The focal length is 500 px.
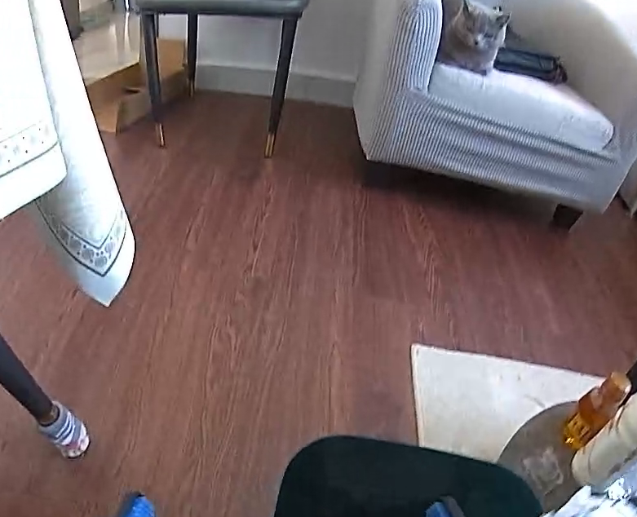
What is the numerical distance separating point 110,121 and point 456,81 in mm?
955

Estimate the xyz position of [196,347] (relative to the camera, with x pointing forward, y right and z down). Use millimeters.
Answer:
(777, -196, 140)

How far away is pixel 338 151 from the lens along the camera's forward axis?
1.402 metres

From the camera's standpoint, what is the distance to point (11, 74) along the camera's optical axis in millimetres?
252

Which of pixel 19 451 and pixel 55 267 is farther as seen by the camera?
pixel 55 267

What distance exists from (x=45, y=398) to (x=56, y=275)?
1.330 feet

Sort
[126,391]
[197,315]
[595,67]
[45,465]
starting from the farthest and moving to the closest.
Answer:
[595,67] → [197,315] → [126,391] → [45,465]

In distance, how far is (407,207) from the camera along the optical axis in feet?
3.993

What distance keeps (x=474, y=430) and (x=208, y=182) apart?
0.814 m

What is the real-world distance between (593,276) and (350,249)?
25.83 inches

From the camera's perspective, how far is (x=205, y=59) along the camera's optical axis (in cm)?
159.4

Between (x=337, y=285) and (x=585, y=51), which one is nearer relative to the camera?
(x=337, y=285)

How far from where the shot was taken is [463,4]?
3.094 ft

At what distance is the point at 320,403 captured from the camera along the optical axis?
73.0 centimetres

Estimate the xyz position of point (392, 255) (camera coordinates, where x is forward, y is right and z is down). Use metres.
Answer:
(1.052, 0.155, -0.009)

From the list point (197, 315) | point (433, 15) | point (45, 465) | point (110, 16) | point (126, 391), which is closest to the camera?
point (45, 465)

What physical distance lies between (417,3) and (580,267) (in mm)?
758

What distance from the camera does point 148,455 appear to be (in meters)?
0.614

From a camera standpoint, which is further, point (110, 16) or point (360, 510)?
point (110, 16)

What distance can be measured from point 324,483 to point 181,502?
0.268 meters

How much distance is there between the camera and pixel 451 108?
1038 millimetres

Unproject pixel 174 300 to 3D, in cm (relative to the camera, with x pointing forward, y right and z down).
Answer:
(85.4, -25.3, 6.9)

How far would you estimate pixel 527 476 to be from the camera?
0.527m
